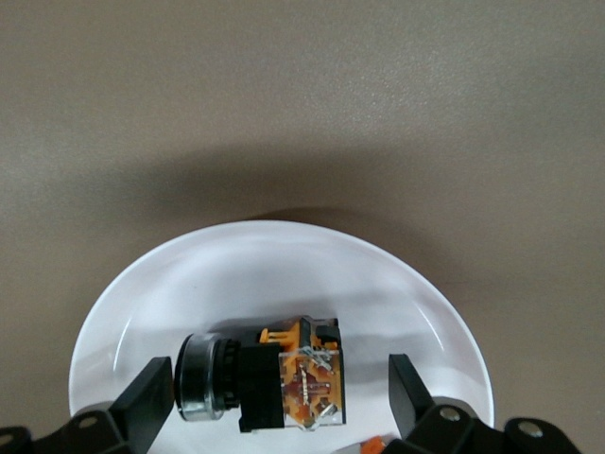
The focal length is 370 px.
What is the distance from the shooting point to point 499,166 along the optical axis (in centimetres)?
14.7

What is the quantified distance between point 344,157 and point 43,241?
0.143 meters

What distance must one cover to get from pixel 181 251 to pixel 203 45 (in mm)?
83

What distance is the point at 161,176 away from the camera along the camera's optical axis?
15.7cm

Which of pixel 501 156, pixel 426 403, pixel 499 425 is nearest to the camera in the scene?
pixel 426 403

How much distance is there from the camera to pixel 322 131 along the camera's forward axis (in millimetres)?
148

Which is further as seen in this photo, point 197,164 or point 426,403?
point 197,164

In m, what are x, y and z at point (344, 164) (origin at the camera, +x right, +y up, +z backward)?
(0.016, 0.027, -0.151)

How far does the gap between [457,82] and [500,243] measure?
0.225ft

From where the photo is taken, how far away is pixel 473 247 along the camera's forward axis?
0.156 metres

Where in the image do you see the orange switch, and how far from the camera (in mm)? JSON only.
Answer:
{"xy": [274, 374], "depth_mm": 143}

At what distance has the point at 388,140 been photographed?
14.8 centimetres

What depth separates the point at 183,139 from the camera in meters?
0.153

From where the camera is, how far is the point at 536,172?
14.7 centimetres

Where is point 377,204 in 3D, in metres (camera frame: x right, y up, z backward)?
(0.031, 0.010, -0.154)

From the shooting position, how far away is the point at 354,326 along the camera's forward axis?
0.538ft

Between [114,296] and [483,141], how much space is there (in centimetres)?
16.5

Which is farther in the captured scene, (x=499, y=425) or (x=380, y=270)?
(x=499, y=425)
